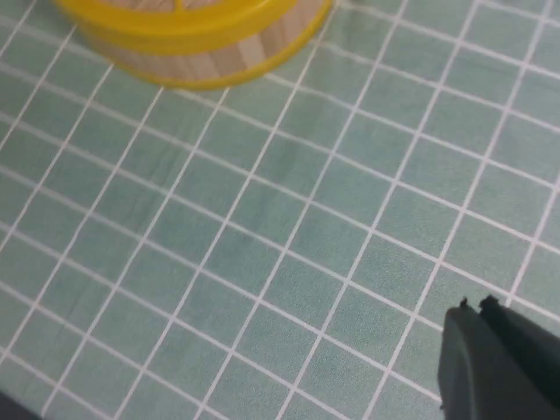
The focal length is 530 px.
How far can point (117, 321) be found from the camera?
0.38 m

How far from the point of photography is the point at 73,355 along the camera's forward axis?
374 mm

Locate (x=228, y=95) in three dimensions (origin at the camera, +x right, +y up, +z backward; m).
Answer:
(-0.040, 0.089, -0.412)

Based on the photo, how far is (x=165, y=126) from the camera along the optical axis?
0.41 meters

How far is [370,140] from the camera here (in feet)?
1.28

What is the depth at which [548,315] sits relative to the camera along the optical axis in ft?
1.14

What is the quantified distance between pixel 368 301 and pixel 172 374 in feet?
0.47

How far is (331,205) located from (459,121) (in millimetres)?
110

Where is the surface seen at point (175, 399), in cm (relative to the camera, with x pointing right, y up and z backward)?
(-7.2, -13.0, -35.9)

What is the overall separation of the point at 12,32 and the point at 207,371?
1.092ft

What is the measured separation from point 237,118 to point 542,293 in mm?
244

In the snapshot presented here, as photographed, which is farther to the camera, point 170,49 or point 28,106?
point 28,106

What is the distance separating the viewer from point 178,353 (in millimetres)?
366

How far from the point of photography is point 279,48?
0.39m

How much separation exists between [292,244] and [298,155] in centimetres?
6.7

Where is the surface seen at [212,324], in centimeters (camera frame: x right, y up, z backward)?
(-4.7, -8.0, -36.9)

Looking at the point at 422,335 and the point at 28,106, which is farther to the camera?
the point at 28,106

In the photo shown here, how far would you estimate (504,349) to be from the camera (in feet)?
0.33

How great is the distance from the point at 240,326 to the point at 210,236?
0.07 m

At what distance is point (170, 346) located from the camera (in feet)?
1.21
